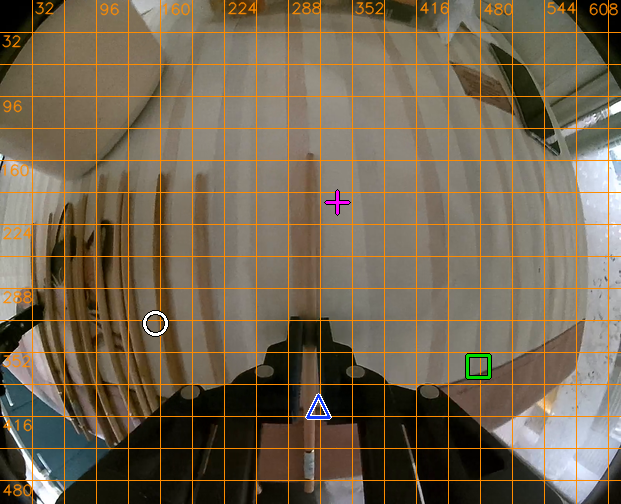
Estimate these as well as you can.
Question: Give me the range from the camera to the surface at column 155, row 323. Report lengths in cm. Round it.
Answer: approx. 12 cm

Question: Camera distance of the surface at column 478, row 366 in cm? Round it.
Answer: approx. 13 cm

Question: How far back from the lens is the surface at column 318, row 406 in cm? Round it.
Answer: approx. 12 cm

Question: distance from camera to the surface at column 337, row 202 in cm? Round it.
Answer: approx. 13 cm

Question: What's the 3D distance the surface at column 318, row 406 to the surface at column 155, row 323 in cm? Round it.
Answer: approx. 11 cm

